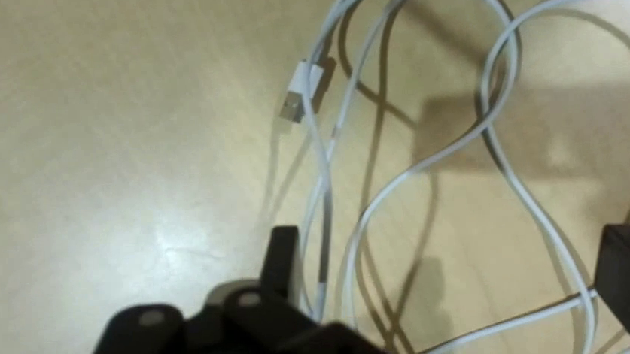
(1) Of the surface at <617, 298> and the table located at <53, 131>, which is a longer way from the camera?
Solution: table located at <53, 131>
(2) What depth does the camera see the surface at <383, 74> at in mm? Digits only.
Solution: 235
(3) quick q: the surface at <610, 292> farther from cam than the surface at <303, 318>?
Solution: yes
(4) Work out how much farther the surface at <453, 192> lies from the camera than the surface at <197, 341> does. In mm, please. Digits only.
Solution: 125
(5) dist the table located at <53, 131> to the surface at <383, 74> in mm? Digits only.
Solution: 150
